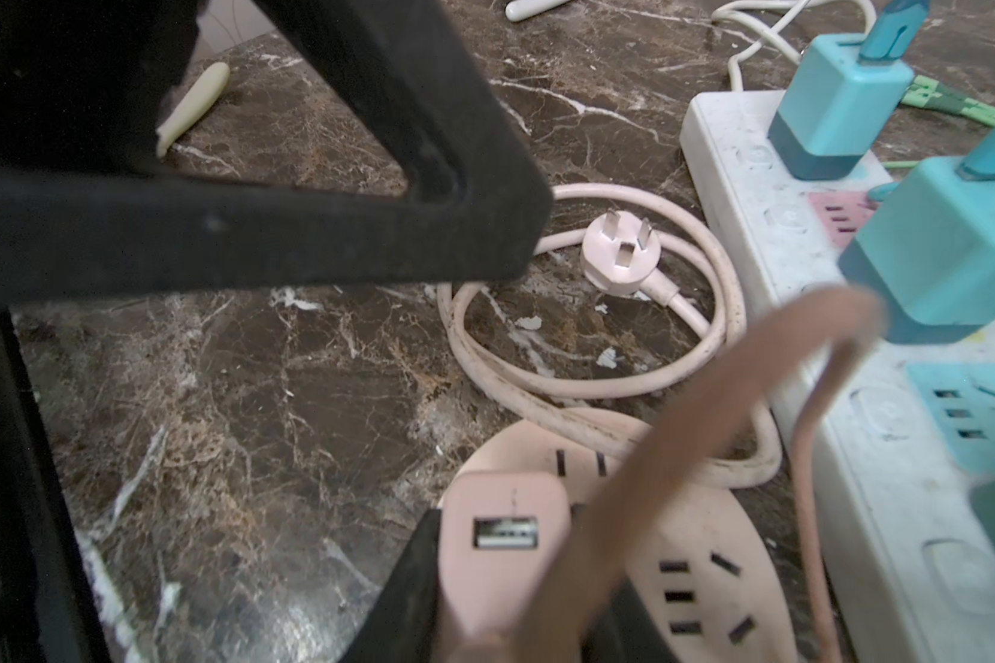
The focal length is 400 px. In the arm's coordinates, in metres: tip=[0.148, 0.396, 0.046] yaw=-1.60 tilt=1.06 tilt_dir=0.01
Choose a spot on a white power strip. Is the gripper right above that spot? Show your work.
White power strip: at (931, 601)
Spot straight below the gripper: (504, 529)
Error right in the image ≈ 0.108 m
Error up in the image ≈ -0.014 m
Image right, in the arm's axes = (cos(yaw), sin(yaw)) = (cos(-1.60), sin(-1.60)) = (-0.029, -1.000)
Image up, in the arm's axes = (-sin(yaw), cos(yaw)) = (1.000, -0.029)
Move = error right · image right + error up · image up = 0.108 · (-0.029, -1.000) + (-0.014) · (1.000, -0.029) = (-0.017, -0.108) m
Goal = tip + move = (0.148, 0.396) + (-0.017, -0.108) = (0.131, 0.288) m
Distance to move = √((-0.017)² + (-0.108)²) = 0.109 m
Lined up (within 0.02 m)? 0.109 ≥ 0.02, so no
